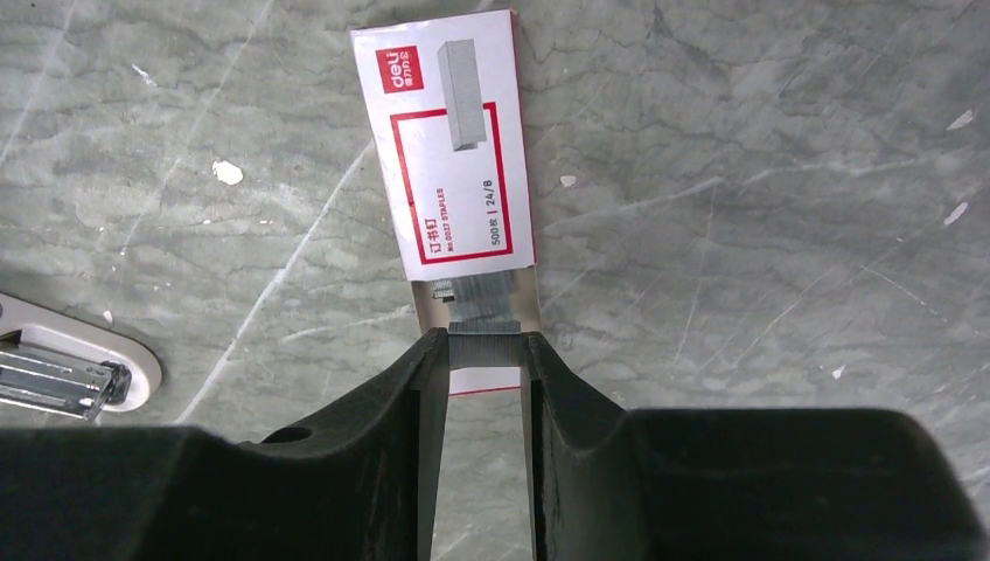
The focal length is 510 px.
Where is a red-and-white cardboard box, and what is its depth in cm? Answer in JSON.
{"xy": [438, 63], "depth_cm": 12.0}
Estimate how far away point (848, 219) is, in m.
0.162
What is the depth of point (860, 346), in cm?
18.8
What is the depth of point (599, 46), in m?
0.134
